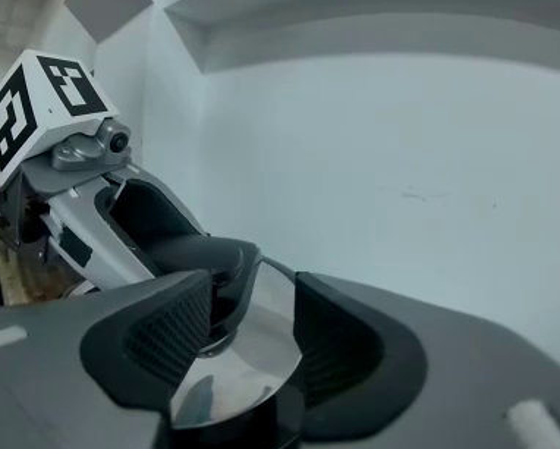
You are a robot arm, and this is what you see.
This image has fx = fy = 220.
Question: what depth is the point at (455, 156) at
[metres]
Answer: about 0.358 metres

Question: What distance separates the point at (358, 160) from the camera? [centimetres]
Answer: about 43.7 centimetres

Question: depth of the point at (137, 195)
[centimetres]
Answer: about 16.1 centimetres

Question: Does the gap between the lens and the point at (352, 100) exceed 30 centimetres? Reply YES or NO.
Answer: YES

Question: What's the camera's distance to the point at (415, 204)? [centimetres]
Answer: about 41.9 centimetres

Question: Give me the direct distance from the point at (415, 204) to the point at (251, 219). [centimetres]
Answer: about 39.0 centimetres

